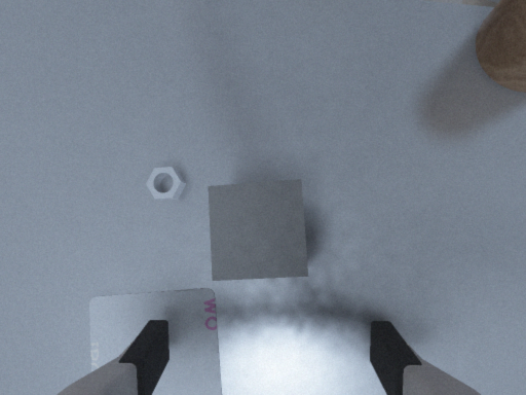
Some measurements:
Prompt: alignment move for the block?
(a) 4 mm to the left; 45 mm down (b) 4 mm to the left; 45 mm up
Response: (b)

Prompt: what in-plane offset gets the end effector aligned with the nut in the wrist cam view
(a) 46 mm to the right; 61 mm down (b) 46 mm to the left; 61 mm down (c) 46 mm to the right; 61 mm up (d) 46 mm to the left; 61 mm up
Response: (d)

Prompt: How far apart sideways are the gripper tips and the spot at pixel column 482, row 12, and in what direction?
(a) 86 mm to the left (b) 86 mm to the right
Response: (b)

